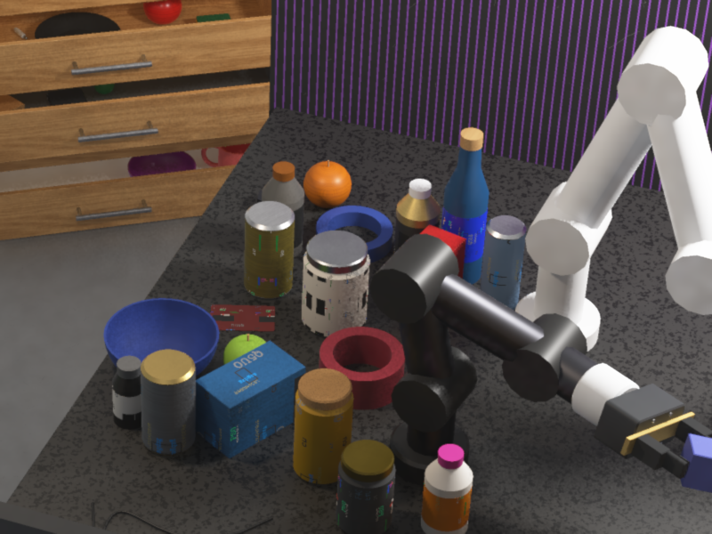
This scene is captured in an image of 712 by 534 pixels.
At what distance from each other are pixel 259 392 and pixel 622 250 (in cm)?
66.4

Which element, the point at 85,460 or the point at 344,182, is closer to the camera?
the point at 85,460

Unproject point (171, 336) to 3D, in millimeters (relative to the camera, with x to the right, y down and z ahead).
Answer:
(-242, 92, 2825)

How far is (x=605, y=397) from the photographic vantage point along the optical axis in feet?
8.18

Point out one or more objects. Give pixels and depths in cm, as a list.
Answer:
- jar (335, 282): 279.8 cm
- card (244, 318): 288.5 cm

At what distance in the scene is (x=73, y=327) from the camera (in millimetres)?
3983

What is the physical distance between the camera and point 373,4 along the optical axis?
10.308ft

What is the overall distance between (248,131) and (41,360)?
1.942 ft

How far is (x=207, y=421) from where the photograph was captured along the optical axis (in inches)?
104.96

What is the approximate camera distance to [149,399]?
2.61 meters

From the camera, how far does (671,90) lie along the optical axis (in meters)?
2.55

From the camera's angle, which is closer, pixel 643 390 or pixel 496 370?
pixel 643 390

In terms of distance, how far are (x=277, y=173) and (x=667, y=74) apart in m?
0.62

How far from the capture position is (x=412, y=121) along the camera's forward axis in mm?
3238

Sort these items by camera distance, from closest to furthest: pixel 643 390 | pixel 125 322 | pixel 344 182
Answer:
pixel 643 390, pixel 125 322, pixel 344 182

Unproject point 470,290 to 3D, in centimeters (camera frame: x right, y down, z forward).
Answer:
(13.4, 2.8, 252.6)

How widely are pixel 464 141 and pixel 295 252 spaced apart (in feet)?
1.02

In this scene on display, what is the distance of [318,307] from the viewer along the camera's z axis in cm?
283.0
